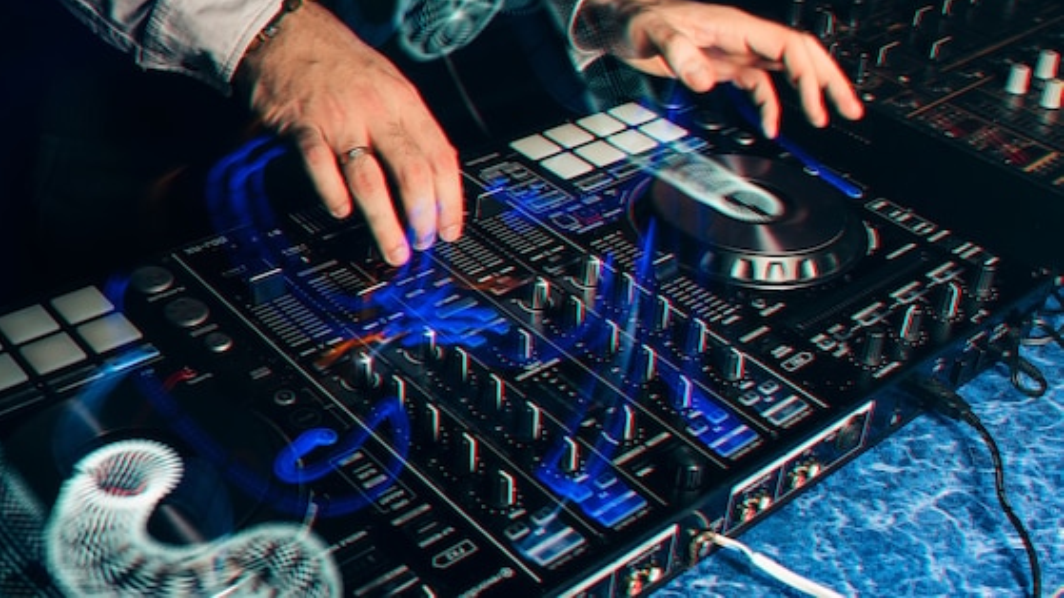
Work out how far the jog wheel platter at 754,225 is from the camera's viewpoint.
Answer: 1.52 metres
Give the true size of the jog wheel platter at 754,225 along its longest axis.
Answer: 0.19 metres
